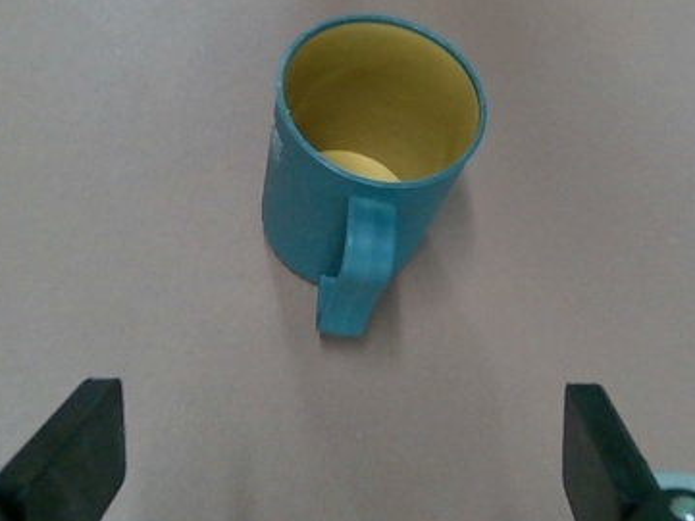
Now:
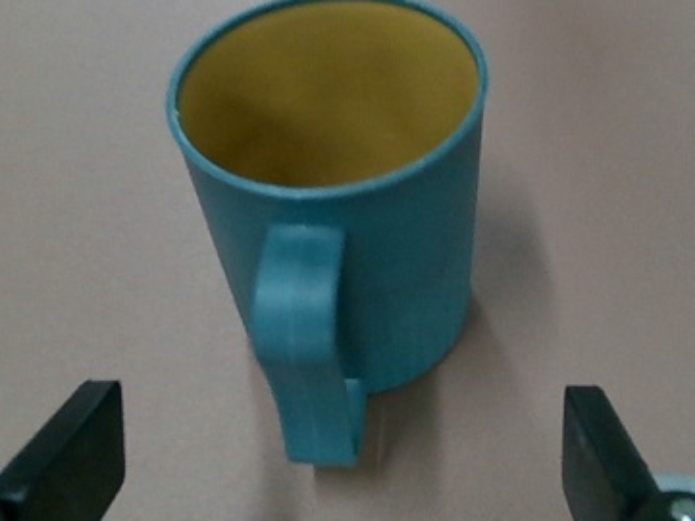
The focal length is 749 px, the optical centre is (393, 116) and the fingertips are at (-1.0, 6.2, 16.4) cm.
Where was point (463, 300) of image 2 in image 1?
[422, 234]
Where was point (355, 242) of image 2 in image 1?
[397, 209]
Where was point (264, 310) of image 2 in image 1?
[353, 250]
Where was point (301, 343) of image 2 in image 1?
[371, 272]
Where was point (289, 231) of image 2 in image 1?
[364, 202]
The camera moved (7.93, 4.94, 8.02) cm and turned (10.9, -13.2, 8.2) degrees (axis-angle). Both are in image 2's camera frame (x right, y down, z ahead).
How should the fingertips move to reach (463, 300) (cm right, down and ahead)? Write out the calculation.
In image 1: (422, 234)
Lens distortion: small
Corrected for the turn = (422, 234) rotated by (-10.9, 13.2, -8.2) degrees = (635, 376)
Disparity in x = 635 - 463 = 172 px
Pixels from centre = 635 - 393 = 242 px
Depth = (focal length · move right - pixels from centre · move ahead) / disparity = (749 · 7.93 - 242 · 8.02) / 172 = (5939.57 - 1940.84) / 172 = 3998.73 / 172 = 23.2 cm
Right of the camera = (x - centre x) · depth / focal length = (463 - 393) · 23.2 / 749 = 2.2 cm
Down from the camera = (y - centre y) · depth / focal length = (300 - 116) · 23.2 / 749 = 5.7 cm
Offset = (right, down, depth) - fingertips = (2.2, 5.7, 23.2) - (-1.0, 6.2, 16.4) = (3.2, -0.5, 6.8) cm
Between the fingers? no
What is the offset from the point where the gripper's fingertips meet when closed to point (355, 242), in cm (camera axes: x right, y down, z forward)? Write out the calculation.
In image 1: (397, 209)
Lens distortion: small
Corrected for the turn = (397, 209) rotated by (-10.9, 13.2, -8.2) degrees = (602, 350)
Disparity in x = 602 - 355 = 247 px
Pixels from centre = 602 - 393 = 209 px
Depth = (focal length · move right - pixels from centre · move ahead) / disparity = (749 · 7.93 - 209 · 8.02) / 247 = (5939.57 - 1676.18) / 247 = 4263.39 / 247 = 17.3 cm
Right of the camera = (x - centre x) · depth / focal length = (355 - 393) · 17.3 / 749 = -0.9 cm
Down from the camera = (y - centre y) · depth / focal length = (242 - 116) · 17.3 / 749 = 2.9 cm
Offset = (right, down, depth) - fingertips = (-0.9, 2.9, 17.3) - (-1.0, 6.2, 16.4) = (0.1, -3.3, 0.9) cm
Between the fingers? no
